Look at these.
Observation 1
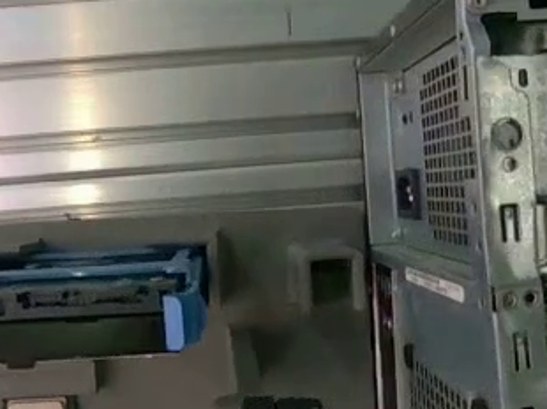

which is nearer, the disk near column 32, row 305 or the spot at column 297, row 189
the disk near column 32, row 305
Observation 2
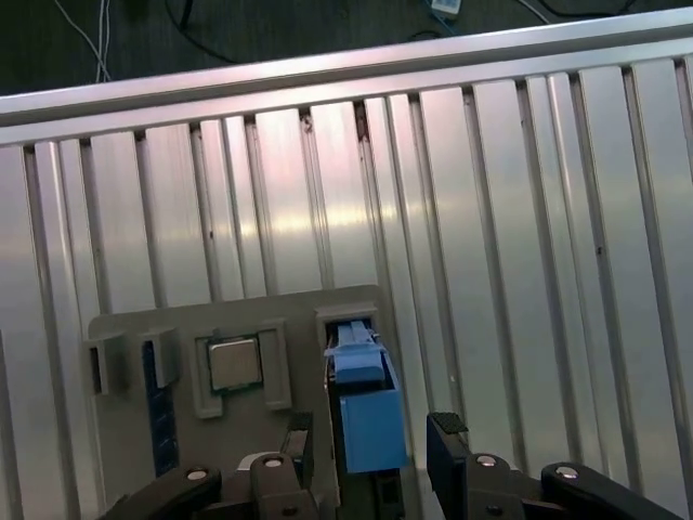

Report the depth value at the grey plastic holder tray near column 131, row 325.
approximately 0.296 meters
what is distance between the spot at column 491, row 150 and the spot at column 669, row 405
approximately 0.226 meters
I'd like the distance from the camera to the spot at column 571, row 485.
approximately 0.101 meters
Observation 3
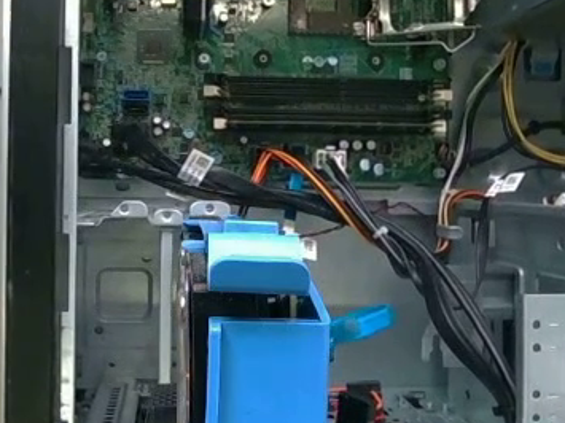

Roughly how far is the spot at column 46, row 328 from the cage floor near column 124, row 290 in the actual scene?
approximately 0.173 meters
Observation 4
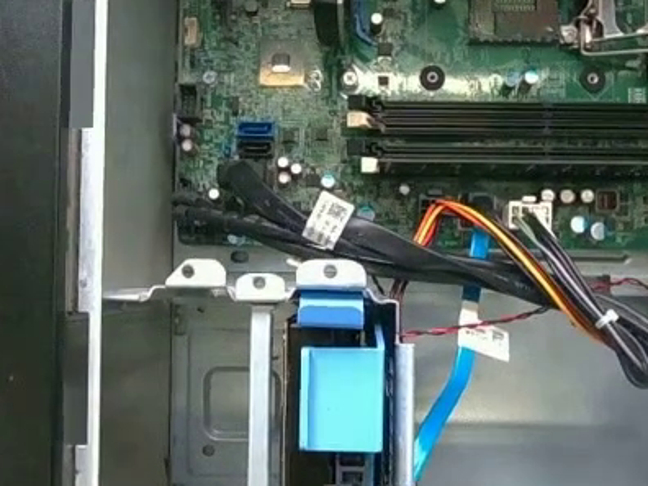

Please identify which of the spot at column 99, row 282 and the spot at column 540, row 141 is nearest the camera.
the spot at column 99, row 282
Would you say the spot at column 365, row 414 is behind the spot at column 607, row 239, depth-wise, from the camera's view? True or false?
false
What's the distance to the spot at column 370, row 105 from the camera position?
approximately 0.293 meters
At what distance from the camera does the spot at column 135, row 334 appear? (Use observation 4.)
approximately 0.258 meters
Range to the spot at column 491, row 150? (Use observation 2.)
approximately 0.313 meters
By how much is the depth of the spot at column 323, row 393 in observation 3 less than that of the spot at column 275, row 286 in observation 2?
0.199 meters
